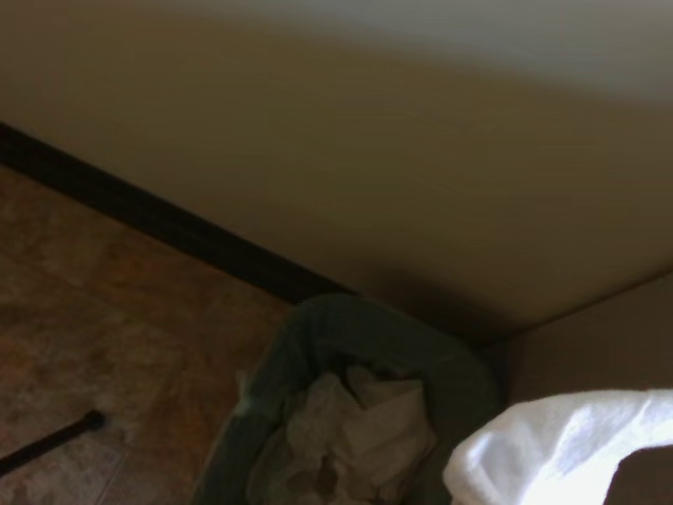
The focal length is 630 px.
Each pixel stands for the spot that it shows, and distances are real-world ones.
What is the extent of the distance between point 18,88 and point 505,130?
2.369 ft

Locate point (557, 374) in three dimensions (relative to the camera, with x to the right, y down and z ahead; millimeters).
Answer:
(202, 112, 603)

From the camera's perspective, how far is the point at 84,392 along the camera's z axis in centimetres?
104.8

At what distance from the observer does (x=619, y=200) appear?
1.462 ft

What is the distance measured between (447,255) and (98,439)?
686 mm

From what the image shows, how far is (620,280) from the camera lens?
1.784 ft

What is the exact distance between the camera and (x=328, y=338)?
79.4 centimetres

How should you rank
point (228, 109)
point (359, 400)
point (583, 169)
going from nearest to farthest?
point (583, 169), point (228, 109), point (359, 400)

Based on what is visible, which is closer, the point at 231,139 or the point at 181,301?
the point at 231,139

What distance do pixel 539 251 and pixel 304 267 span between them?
0.499 metres

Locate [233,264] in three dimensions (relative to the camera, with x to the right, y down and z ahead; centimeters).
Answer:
(-19.4, 1.5, 109.7)

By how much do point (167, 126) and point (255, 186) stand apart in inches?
4.81

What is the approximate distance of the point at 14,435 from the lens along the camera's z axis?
1.024 meters

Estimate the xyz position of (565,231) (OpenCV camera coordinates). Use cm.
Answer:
(18.1, -2.0, 52.0)

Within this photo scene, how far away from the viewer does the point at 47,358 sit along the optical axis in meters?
1.059

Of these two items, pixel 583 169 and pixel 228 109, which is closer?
pixel 583 169

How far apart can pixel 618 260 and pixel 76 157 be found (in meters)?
0.865

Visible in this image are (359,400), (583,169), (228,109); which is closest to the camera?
(583,169)

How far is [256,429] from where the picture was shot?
2.547 feet

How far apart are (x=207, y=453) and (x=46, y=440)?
27.6cm

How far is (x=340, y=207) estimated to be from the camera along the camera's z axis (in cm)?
70.6

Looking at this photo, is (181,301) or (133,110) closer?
(133,110)

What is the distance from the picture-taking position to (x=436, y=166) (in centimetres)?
52.2
